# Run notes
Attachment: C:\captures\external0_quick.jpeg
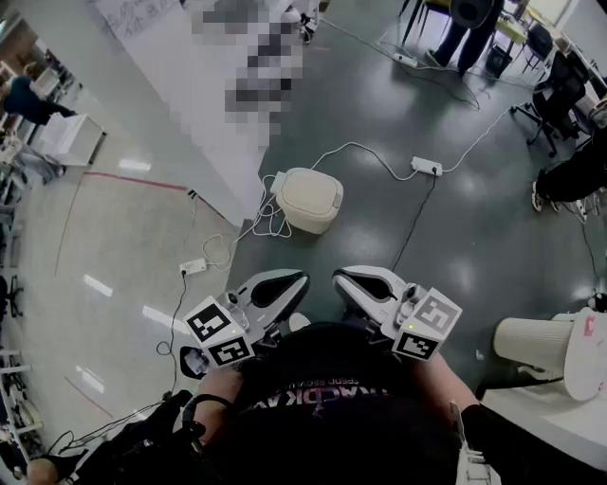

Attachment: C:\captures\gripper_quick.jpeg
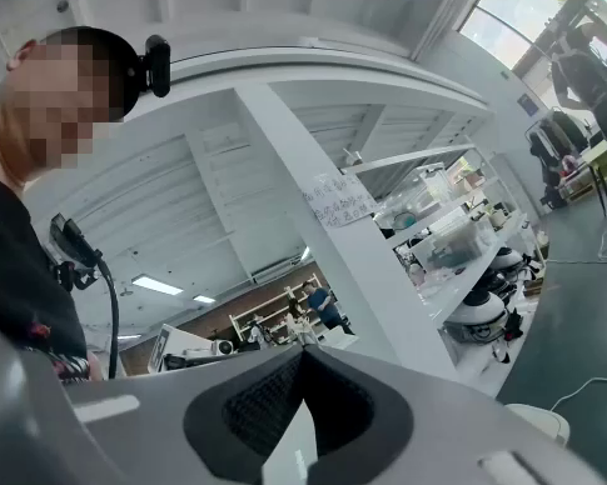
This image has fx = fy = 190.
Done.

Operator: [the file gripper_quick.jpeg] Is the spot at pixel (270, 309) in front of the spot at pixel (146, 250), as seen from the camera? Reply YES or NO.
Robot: NO
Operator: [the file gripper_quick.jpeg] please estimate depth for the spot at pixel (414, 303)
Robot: 64.8 cm.
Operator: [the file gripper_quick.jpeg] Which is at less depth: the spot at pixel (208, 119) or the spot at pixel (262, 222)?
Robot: Should be the spot at pixel (208, 119).
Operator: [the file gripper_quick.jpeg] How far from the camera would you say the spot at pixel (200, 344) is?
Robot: Approximately 21.4 cm.
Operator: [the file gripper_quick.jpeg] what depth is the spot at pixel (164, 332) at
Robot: That's 19.9 cm.
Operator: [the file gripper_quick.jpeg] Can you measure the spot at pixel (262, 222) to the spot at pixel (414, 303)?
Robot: Looks like 294.6 cm.
